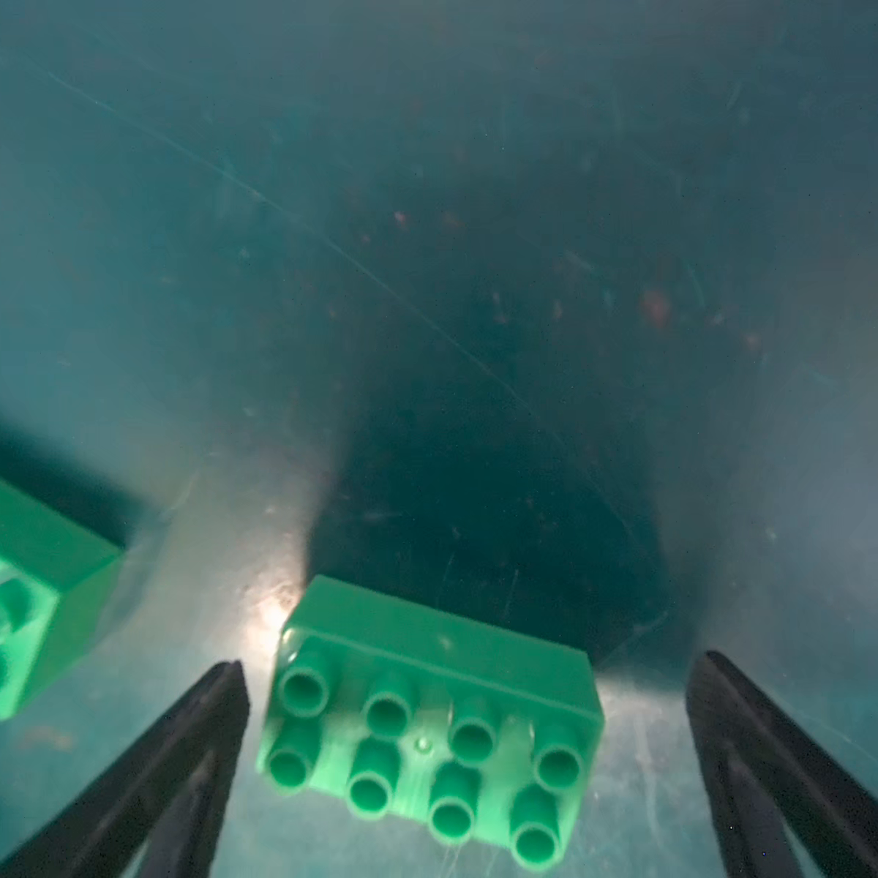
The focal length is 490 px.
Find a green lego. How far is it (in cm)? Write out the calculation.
Position in the image: (434, 718)
Edges: (274, 678), (590, 770)
Size in the image = sqrt((590 - 274)^2 + (770 - 678)^2) = 329 px
Actual size ≈ 6.1 cm
Distance from the camera = focal length * actual size / size in the image = 490 * 6.1 / 329 = 9.1 cm
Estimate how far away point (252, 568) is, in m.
0.116
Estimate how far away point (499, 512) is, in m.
0.110
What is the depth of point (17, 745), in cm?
12.9
